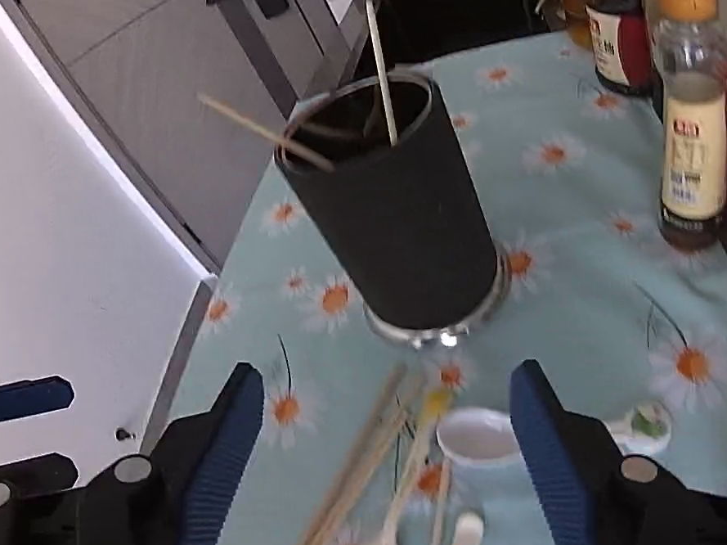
the black utensil holder measured width:
3.9 inches
